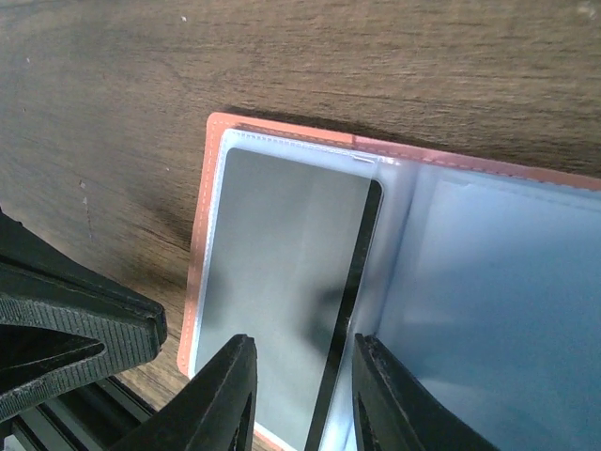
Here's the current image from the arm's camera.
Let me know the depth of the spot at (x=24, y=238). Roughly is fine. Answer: About 5 inches.
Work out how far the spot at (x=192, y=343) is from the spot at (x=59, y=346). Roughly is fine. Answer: About 2 inches.
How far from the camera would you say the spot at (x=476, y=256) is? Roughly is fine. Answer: About 3 inches.
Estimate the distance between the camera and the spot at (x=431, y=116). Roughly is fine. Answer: About 4 inches.
